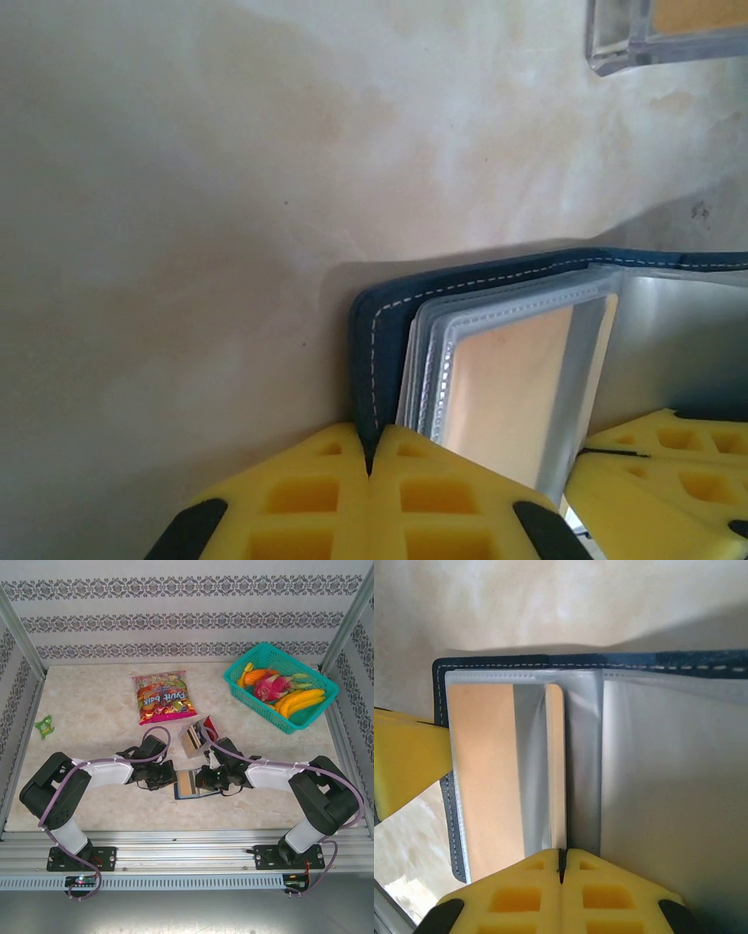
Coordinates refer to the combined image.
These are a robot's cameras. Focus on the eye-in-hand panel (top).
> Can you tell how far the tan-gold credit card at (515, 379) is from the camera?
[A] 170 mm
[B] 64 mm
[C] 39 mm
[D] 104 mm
D
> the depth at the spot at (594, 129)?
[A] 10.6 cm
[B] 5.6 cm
A
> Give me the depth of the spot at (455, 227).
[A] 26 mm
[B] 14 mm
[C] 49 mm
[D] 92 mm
D
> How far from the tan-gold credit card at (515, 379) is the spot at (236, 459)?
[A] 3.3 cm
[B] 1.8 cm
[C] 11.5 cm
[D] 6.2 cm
D
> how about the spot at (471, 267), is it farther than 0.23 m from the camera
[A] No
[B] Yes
A
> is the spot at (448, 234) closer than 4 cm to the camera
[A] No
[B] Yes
A
